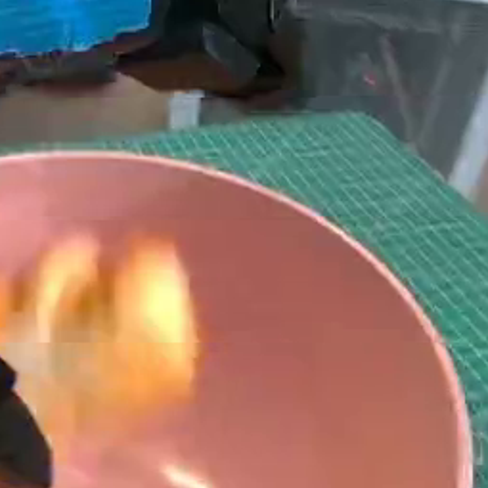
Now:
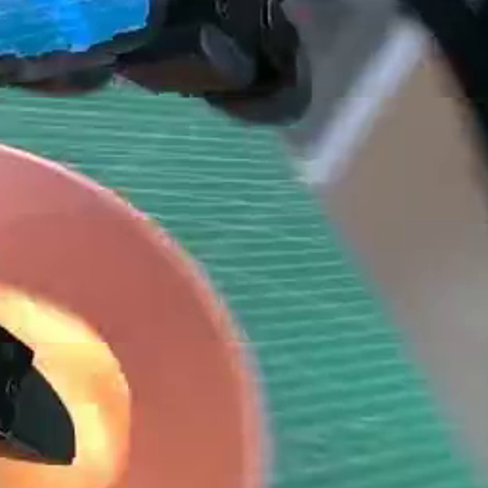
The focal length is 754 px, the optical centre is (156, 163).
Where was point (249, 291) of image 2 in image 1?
[404, 282]
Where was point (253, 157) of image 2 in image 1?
[374, 160]
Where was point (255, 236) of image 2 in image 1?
[396, 230]
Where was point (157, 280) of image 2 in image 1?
[299, 247]
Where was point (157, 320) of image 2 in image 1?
[309, 289]
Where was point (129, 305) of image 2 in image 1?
[276, 283]
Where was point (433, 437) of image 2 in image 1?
out of view
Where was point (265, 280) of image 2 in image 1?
[418, 269]
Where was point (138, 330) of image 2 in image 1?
[292, 306]
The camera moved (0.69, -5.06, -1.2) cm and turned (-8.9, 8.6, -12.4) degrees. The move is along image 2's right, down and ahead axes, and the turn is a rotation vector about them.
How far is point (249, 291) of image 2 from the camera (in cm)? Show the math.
Same point in image 1: (404, 282)
Lens distortion: small
Corrected for the turn = (404, 282) rotated by (8.9, -8.6, 12.4) degrees = (264, 198)
Parallax in y = 198 - 291 = -93 px
Pixels from centre = 198 - 163 = 35 px
Depth = (focal length * move down - pixels from centre * move ahead) / parallax = (754 * (-5.06) - 35 * (-1.2)) / (-93) = (-3815.24 - (-42)) / (-93) = -3773.24 / (-93) = 40.6 cm
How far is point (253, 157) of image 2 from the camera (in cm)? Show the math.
Same point in image 1: (374, 160)
Lens distortion: small
Corrected for the turn = (374, 160) rotated by (8.9, -8.6, 12.4) degrees = (266, 79)
Parallax in y = 79 - 157 = -78 px
Pixels from centre = 79 - 163 = -84 px
Depth = (focal length * move down - pixels from centre * move ahead) / parallax = (754 * (-5.06) - (-84) * (-1.2)) / (-78) = (-3815.24 - 100.8) / (-78) = -3916.04 / (-78) = 50.2 cm
